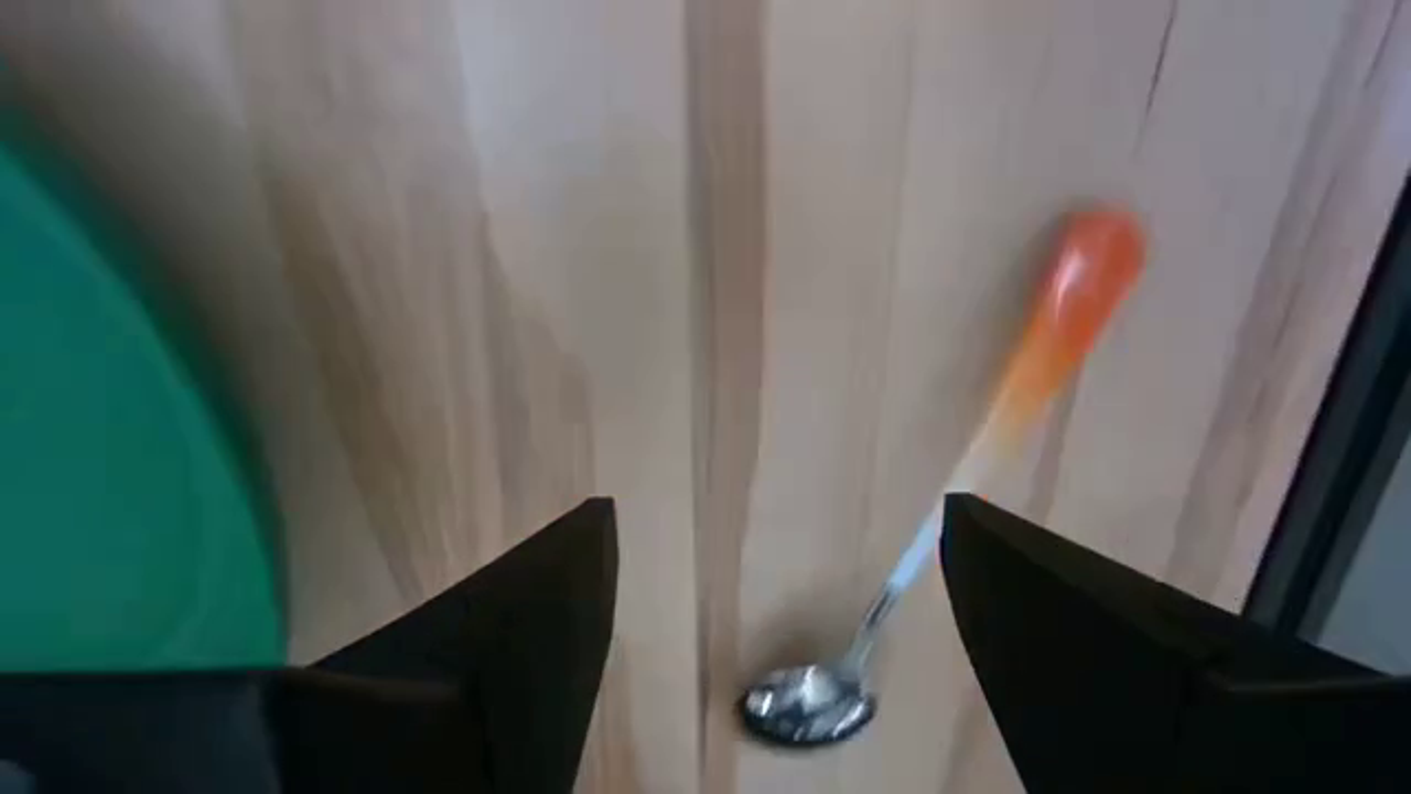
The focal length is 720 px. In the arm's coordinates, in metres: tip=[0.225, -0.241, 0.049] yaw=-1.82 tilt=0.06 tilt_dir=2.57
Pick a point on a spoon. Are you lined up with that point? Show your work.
Spoon: at (810, 704)
Spot straight below the gripper: (760, 376)
Offset right in the image ≈ 0.016 m
Offset up in the image ≈ -0.104 m
Image right, in the arm's axes = (cos(yaw), sin(yaw)) = (cos(-1.82), sin(-1.82)) = (-0.247, -0.969)
Image up, in the arm's axes = (-sin(yaw), cos(yaw)) = (0.969, -0.247)
Move = offset right * image right + offset up * image up = 0.016 * (-0.247, -0.969) + (-0.104) * (0.969, -0.247) = (-0.105, 0.010) m
New position = tip + move = (0.225, -0.241) + (-0.105, 0.010) = (0.120, -0.231) m
Length of the move = sqrt((-0.105)^2 + 0.010^2) = 0.105 m
Lined up (within 0.02 m)? 0.105 >= 0.02, so no
